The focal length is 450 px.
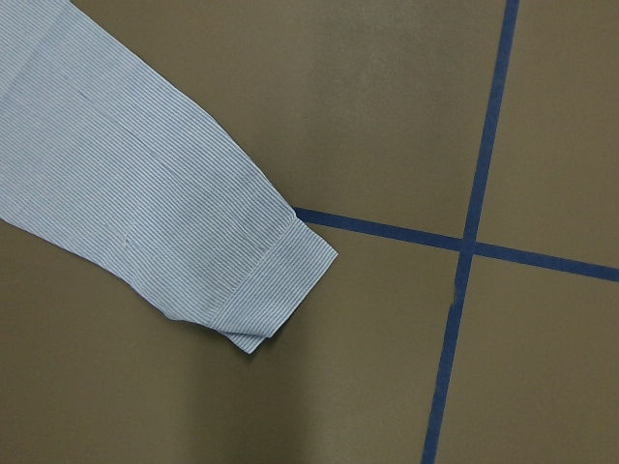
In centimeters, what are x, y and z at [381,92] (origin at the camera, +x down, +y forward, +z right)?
(-10.9, 35.2, 5.6)

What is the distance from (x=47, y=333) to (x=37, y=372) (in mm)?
31

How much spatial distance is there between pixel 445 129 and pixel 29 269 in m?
0.35

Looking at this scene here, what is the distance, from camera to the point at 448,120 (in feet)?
1.15

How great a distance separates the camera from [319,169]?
351 mm

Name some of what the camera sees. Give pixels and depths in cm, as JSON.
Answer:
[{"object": "cuffs", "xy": [271, 280], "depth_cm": 34.3}]

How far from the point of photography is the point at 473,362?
0.34 metres

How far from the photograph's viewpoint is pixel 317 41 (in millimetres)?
356

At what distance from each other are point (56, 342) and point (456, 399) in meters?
0.31

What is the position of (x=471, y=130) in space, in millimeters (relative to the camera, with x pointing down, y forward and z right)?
(-77, 348, 125)

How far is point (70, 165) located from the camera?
358 millimetres

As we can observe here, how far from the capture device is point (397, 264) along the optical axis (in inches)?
13.56

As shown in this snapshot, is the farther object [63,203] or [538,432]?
[63,203]

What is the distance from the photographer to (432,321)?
34.1 centimetres

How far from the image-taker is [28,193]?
1.173ft

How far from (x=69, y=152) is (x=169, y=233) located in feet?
0.35
